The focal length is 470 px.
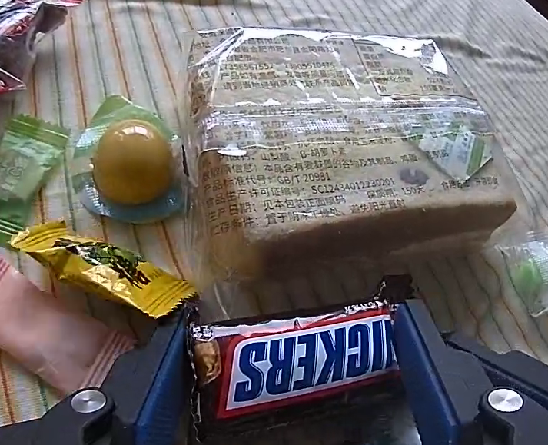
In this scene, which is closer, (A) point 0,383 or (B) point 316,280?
(A) point 0,383

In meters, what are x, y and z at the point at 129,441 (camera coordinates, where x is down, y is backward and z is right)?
(0.038, -0.072, -0.025)

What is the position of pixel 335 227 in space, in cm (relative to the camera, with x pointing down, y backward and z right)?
(0.1, -12.0, 1.6)

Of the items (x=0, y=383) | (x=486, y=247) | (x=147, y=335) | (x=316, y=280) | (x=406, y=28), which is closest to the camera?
(x=0, y=383)

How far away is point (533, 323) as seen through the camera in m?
0.156

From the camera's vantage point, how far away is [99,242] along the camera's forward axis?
127 millimetres

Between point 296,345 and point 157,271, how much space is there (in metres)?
0.040

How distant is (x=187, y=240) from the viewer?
0.140m

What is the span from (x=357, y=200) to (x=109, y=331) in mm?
74

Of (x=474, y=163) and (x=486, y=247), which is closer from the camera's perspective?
(x=474, y=163)

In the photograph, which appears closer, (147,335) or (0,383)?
(0,383)

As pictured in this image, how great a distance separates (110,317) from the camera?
119mm

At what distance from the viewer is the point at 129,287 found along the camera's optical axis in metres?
0.110

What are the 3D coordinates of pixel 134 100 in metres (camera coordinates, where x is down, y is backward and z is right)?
(-0.045, -0.167, -0.052)

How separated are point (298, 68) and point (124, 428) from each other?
112mm

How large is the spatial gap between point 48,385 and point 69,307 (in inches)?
0.88

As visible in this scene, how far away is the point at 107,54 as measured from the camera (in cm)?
17.6

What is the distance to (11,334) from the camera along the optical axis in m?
0.107

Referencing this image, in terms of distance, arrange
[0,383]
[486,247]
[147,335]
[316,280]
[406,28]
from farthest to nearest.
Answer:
[406,28]
[486,247]
[316,280]
[147,335]
[0,383]

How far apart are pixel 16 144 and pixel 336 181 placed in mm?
103

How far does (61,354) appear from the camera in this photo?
0.108 meters

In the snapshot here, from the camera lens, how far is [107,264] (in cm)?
11.3

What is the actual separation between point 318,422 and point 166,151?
0.088 meters
